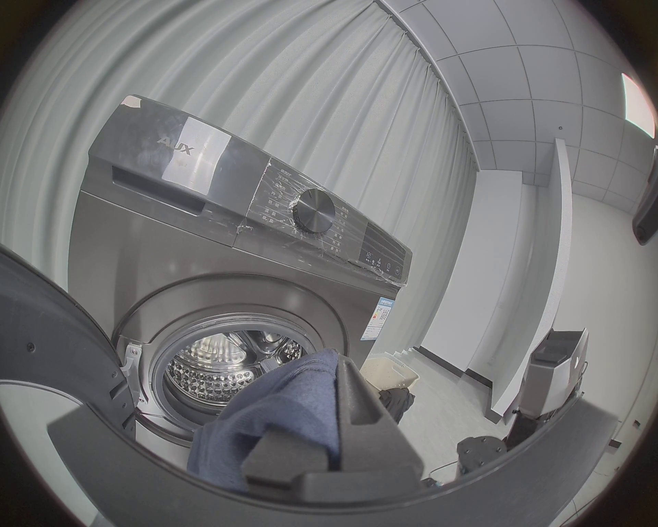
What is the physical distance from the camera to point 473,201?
6.949 ft

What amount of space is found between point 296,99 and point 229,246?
869 mm

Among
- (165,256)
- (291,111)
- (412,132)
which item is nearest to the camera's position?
(165,256)

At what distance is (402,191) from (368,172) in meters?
0.352

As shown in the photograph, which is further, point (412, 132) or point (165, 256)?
point (412, 132)

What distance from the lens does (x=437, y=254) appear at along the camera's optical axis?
5.610 ft

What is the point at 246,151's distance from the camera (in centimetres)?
18.1

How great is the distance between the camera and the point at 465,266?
2.025 meters

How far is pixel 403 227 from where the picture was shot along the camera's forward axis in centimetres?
125.5

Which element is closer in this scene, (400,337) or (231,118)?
(231,118)

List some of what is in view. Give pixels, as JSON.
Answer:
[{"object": "cloth", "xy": [288, 405]}]

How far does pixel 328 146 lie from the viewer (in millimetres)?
792

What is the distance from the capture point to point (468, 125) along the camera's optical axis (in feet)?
5.057

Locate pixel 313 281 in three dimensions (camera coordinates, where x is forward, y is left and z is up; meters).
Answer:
(0.274, 0.023, -0.030)

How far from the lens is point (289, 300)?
0.887ft

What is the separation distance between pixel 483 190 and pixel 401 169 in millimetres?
2093

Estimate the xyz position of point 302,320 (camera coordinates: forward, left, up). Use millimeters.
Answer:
(296, 44, -101)

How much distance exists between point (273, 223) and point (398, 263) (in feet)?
0.933
